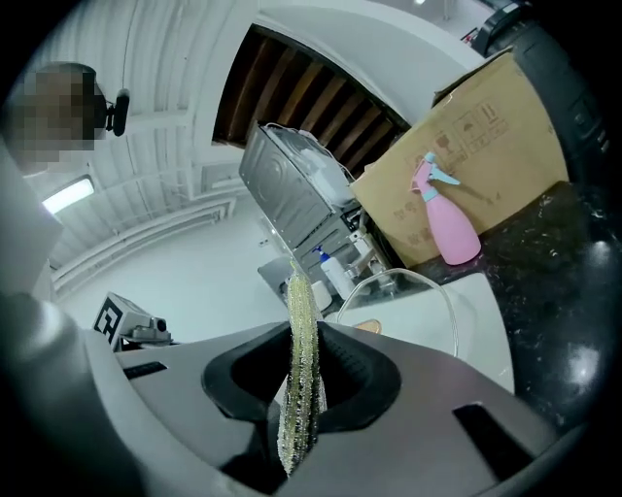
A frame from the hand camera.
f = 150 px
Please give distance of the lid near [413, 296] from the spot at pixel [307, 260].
0.79 meters
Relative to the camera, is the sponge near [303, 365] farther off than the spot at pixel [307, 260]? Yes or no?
no
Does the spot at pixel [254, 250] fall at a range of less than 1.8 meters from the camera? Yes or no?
no
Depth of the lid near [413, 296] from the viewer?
0.27 meters
